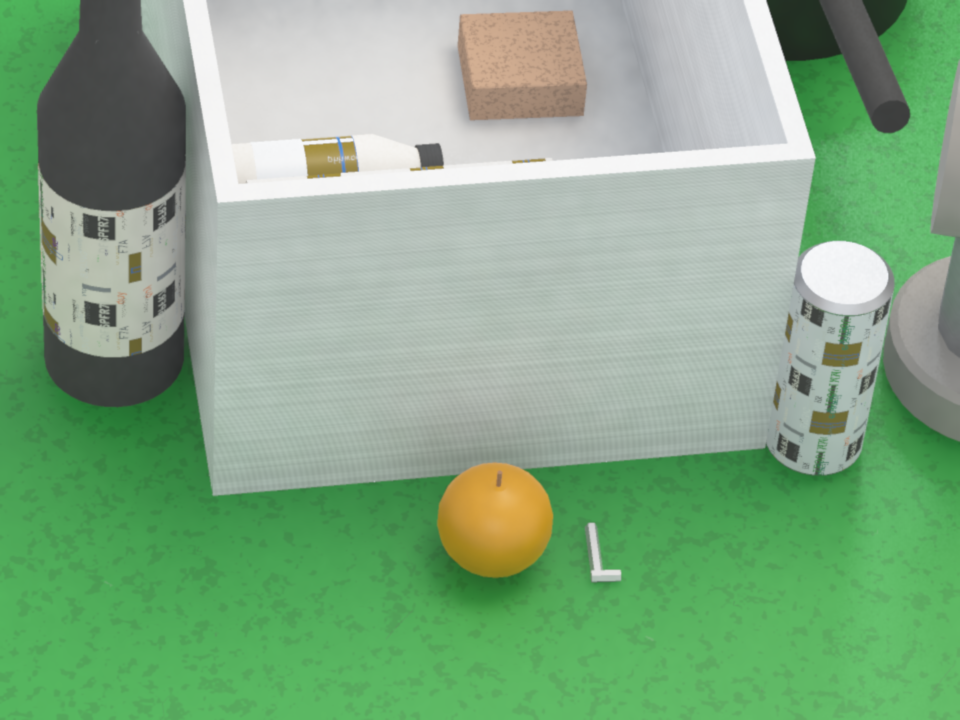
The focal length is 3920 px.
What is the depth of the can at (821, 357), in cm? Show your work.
Real size ≈ 5.1 cm
Opposite edges: (782, 350), (877, 367)
Apparent size = sqrt((877 - 782)^2 + (367 - 350)^2) = 97 px
Distance = focal length * real size / apparent size = 3920 * 5.1 / 97 = 206.1 cm
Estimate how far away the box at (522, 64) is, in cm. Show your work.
Real size ≈ 7.0 cm
Opposite edges: (461, 67), (582, 62)
Apparent size = sqrt((582 - 461)^2 + (67 - 62)^2) = 121 px
Distance = focal length * real size / apparent size = 3920 * 7.0 / 121 = 226.8 cm
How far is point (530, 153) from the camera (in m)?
2.257
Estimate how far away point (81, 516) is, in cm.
205.7
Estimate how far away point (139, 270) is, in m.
2.037
